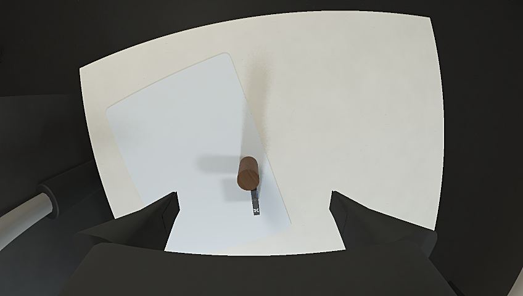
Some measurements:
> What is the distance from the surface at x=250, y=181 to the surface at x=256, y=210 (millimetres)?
57 mm.
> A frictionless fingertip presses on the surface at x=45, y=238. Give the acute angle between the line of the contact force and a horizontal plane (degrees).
0°.
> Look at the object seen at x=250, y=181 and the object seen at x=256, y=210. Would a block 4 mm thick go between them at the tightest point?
Yes.
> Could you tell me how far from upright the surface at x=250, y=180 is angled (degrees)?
90°.
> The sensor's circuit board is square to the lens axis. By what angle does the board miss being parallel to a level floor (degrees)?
12°.
